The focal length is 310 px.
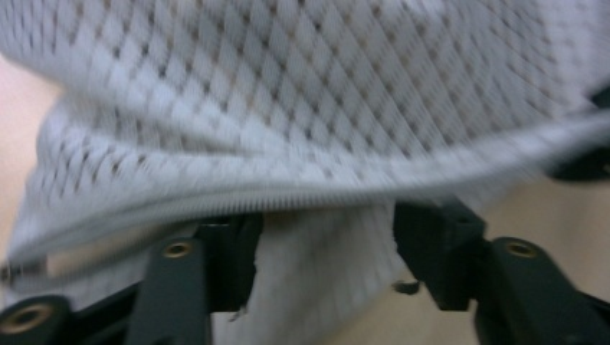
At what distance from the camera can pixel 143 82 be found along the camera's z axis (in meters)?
0.083

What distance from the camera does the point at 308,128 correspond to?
90mm

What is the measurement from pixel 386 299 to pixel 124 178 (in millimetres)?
86

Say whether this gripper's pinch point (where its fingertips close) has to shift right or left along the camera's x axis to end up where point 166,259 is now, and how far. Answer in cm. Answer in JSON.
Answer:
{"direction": "left", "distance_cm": 3.9}

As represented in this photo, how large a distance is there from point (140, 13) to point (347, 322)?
0.347 feet

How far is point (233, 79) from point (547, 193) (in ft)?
0.516

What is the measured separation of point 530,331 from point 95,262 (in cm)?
11.3

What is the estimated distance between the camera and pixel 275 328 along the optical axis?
9.7 cm

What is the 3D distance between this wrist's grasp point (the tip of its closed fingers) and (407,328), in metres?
0.058

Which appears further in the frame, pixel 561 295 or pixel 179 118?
pixel 179 118

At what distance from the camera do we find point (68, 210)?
8.7cm

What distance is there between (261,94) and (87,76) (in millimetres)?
47

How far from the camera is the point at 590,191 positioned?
0.154m

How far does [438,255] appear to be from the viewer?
7.3 centimetres

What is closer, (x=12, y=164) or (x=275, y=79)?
(x=275, y=79)

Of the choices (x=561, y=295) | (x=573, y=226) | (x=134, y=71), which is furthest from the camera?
(x=573, y=226)

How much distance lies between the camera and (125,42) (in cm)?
8.2

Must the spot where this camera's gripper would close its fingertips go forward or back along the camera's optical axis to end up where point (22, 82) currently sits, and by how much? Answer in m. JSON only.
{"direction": "forward", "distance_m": 0.064}

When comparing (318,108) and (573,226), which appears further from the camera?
(573,226)

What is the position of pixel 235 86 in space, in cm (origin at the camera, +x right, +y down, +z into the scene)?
(-1.9, -2.3, 8.5)

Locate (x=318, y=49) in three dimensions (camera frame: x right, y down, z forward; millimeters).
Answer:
(4, -33, 84)

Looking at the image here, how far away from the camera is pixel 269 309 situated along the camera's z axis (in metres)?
0.098

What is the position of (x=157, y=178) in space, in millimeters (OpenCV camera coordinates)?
(-39, 2, 82)

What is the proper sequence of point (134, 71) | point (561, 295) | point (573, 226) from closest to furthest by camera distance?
point (561, 295)
point (134, 71)
point (573, 226)

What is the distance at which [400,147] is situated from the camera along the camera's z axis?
9.6 centimetres

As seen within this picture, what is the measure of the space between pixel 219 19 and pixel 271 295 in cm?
8.2

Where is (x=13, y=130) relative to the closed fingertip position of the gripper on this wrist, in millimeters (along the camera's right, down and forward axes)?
(-159, -29, 46)
